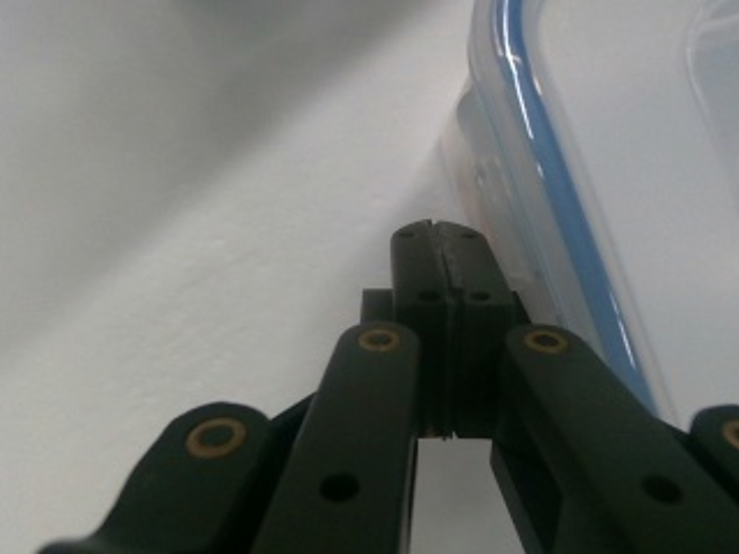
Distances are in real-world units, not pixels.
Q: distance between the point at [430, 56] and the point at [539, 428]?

~4.2 inches

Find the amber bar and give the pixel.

I can't tell, because I don't see any amber bar.

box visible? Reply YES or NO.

YES

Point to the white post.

I don't see the white post anywhere in the frame.

